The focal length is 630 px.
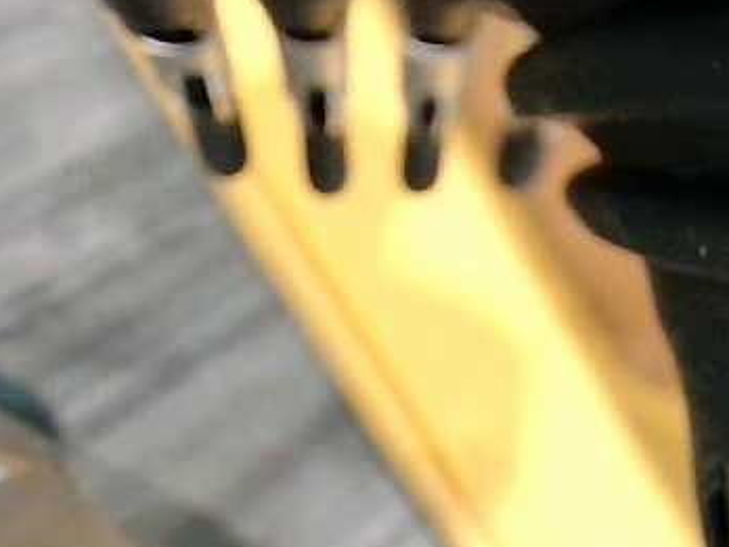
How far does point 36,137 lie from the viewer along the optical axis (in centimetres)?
47.6

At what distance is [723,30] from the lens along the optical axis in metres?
0.049

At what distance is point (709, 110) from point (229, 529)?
50.9 cm

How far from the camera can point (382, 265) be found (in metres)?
0.348

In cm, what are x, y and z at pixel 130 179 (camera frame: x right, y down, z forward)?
(-18.3, -7.4, 49.9)

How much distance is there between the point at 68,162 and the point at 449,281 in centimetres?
31.1

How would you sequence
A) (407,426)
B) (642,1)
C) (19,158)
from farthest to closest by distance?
(19,158) → (407,426) → (642,1)

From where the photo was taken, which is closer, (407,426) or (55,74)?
(407,426)

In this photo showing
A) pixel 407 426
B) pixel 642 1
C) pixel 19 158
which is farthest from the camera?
pixel 19 158

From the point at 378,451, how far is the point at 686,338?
19.91 inches

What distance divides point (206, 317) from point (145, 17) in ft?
1.391

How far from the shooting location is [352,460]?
0.543m

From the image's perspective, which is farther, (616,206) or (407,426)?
(407,426)

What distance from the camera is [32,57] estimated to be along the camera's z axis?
1.579 feet

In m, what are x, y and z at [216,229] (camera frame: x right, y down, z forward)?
(-0.122, -0.036, 0.523)

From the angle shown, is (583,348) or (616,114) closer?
(616,114)

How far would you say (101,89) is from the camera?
0.499 metres

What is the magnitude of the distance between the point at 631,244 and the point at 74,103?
0.507m

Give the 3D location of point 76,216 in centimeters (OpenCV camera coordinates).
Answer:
(-21.8, -4.3, 47.9)

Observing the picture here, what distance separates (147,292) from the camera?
1.620 feet

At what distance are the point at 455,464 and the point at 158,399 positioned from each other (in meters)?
0.253

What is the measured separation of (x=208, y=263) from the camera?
51.7 cm

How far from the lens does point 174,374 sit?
0.493 m
